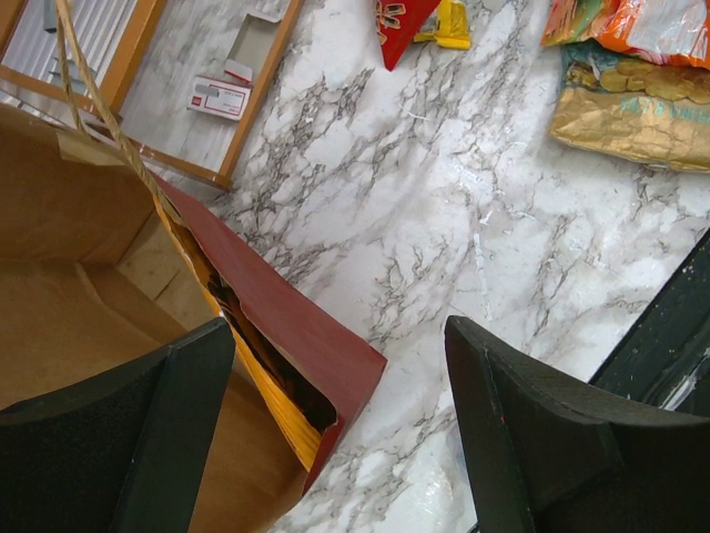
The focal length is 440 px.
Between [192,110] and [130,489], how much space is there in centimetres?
50.9

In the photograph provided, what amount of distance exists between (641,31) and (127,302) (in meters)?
0.580

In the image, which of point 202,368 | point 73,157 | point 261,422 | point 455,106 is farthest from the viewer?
point 455,106

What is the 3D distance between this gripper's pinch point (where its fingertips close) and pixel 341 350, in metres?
0.183

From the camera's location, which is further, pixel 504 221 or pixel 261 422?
pixel 504 221

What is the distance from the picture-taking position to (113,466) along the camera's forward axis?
76 mm

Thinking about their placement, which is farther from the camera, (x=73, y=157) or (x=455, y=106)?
(x=455, y=106)

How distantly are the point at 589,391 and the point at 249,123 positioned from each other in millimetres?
464

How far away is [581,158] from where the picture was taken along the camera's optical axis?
0.443m

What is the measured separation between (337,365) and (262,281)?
0.091 m

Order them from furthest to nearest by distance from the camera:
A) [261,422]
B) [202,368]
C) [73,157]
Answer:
[261,422]
[73,157]
[202,368]

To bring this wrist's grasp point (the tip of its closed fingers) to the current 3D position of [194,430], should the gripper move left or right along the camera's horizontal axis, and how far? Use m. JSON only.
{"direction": "left", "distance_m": 0.036}

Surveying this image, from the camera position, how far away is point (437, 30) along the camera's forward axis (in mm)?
459

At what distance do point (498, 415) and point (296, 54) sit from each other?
1.649 feet

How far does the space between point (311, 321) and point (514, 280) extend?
22.2cm

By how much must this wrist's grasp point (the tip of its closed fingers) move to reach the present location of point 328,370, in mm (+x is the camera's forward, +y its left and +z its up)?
(91, 9, -35)

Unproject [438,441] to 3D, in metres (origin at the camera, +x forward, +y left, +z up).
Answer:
(0.435, -0.080, -0.170)

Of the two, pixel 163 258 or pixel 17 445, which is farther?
pixel 163 258

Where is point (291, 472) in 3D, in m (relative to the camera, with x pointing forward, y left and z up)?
(0.338, 0.053, -0.156)

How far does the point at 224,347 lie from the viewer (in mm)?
140

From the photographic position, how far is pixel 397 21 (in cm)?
43.3

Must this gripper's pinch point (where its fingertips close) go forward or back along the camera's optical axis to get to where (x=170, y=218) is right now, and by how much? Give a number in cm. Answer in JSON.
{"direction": "forward", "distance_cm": 6.6}

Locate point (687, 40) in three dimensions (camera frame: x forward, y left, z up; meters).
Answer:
(0.406, -0.309, 0.218)

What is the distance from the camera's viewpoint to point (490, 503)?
0.102m

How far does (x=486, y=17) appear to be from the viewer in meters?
0.472

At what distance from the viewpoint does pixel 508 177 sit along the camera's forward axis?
1.482 ft

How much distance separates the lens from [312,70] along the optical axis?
494 mm
